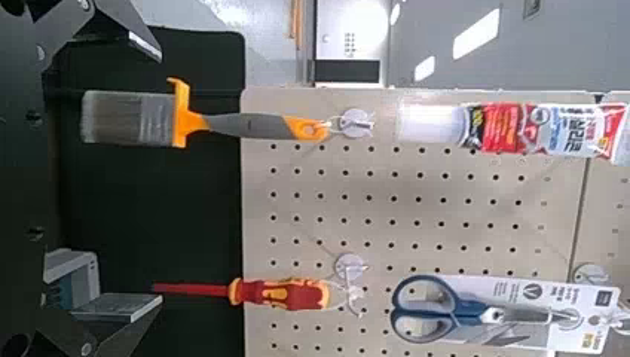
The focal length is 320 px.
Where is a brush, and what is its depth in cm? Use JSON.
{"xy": [128, 118], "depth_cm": 30.4}
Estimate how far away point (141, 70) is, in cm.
43.3
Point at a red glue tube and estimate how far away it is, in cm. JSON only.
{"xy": [575, 130], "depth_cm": 26.4}
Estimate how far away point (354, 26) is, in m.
2.014
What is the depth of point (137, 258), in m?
0.433
